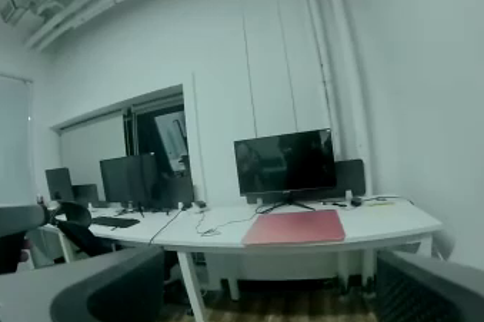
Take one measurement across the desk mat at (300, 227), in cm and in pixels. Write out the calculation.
Real size ≈ 45.1 cm
Endpoints: (248, 230), (342, 225)
Apparent size = √((342 − 248)² + (230 − 225)²) = 94 px
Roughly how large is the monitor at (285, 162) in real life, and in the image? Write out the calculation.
Real size ≈ 60.9 cm
Endpoints: (237, 169), (331, 157)
Apparent size = √((331 − 237)² + (169 − 157)²) = 95 px
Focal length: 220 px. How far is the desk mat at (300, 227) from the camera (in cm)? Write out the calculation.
Depth = focal length × real size ÷ apparent size = 220 × 45.1 ÷ 94 = 105.6 cm
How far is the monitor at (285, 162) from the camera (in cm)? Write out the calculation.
Depth = focal length × real size ÷ apparent size = 220 × 60.9 ÷ 95 = 141.0 cm
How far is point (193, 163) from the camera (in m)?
1.692
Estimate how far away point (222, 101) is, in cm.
166.8
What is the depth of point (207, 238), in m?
0.979
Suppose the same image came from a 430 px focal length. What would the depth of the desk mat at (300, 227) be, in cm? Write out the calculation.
Depth = focal length × real size ÷ apparent size = 430 × 45.1 ÷ 94 = 206.3 cm
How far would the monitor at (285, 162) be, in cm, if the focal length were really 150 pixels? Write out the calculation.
Depth = focal length × real size ÷ apparent size = 150 × 60.9 ÷ 95 = 96.2 cm
